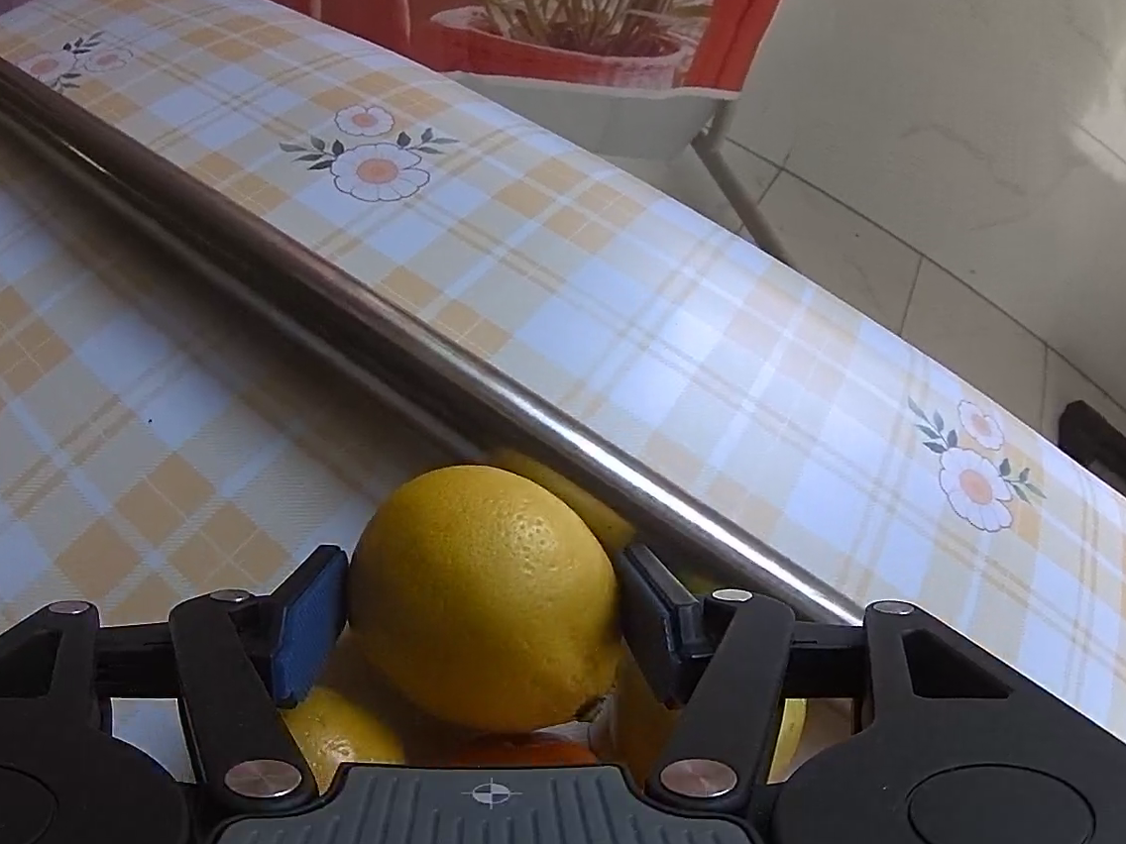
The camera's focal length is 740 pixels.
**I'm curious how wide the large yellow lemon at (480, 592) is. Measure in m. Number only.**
0.045

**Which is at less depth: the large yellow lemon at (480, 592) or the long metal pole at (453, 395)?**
large yellow lemon

